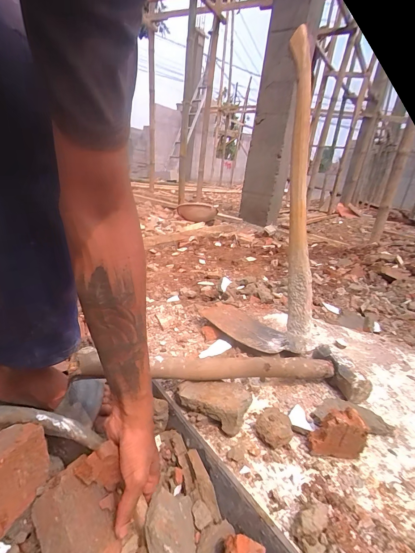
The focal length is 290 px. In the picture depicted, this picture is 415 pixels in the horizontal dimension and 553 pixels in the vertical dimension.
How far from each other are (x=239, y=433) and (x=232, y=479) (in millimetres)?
67

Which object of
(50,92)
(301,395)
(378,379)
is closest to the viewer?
(50,92)

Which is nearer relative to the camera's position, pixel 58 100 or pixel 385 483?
pixel 58 100

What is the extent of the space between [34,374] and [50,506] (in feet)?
0.730

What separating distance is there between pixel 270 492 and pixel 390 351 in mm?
549

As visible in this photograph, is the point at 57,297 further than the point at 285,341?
No

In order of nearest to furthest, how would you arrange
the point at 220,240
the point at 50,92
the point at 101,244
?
the point at 50,92 < the point at 101,244 < the point at 220,240

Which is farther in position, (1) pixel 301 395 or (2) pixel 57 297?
(1) pixel 301 395

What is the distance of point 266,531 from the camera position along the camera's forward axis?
1.109ft

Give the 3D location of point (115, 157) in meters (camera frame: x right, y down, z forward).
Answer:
(-0.084, -0.109, 0.261)

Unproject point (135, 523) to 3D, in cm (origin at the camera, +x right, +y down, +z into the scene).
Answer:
(-8.7, 29.8, 34.6)

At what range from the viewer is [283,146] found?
2.392 meters

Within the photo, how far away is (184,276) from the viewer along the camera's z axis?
1216 mm

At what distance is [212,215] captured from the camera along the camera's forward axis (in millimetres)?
2823

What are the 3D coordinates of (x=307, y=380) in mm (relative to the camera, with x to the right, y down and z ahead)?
(203, 211, 580)

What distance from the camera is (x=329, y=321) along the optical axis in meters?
0.876

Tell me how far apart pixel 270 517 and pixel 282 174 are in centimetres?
260.2

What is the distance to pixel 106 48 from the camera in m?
0.202

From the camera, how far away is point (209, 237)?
2173 millimetres

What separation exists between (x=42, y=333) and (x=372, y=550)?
0.483 meters

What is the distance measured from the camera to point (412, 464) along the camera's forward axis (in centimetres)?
42.3

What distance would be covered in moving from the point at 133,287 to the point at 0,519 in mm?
263

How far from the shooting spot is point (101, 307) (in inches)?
12.74
